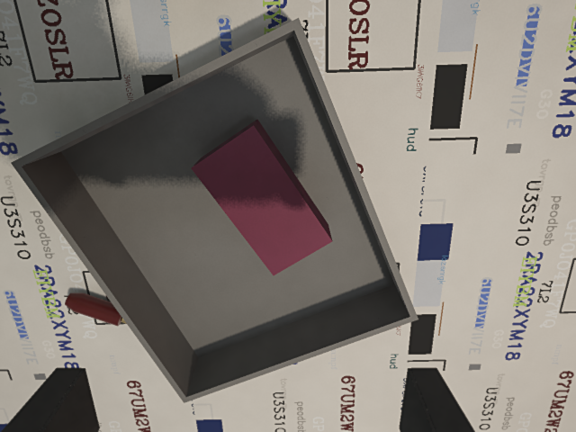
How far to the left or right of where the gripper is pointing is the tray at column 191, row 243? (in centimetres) left by 4.8 cm
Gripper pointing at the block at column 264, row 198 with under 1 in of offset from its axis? yes
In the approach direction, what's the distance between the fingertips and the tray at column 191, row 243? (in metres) 0.139 m
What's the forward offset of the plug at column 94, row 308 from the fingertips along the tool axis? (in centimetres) 13.0 cm
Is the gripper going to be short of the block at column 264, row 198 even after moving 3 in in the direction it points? yes
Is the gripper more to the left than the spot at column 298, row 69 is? yes
